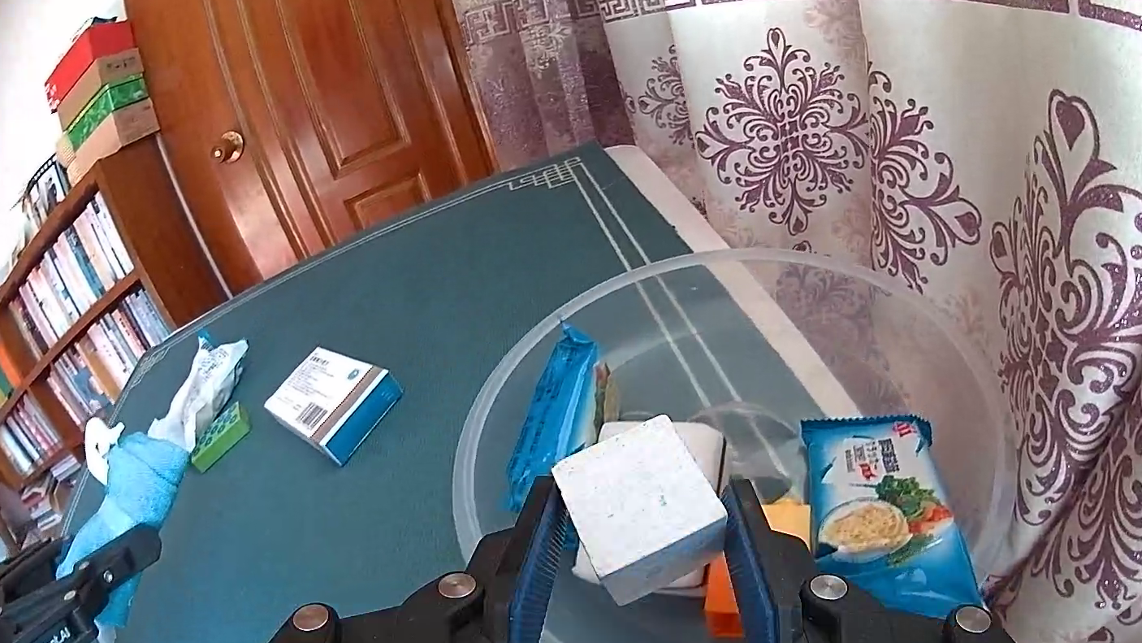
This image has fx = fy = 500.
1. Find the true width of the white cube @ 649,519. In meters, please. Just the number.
0.031
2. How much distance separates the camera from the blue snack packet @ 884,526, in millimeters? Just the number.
127
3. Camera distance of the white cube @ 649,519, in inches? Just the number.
4.1
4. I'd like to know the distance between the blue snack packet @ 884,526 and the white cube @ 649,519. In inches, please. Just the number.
2.9
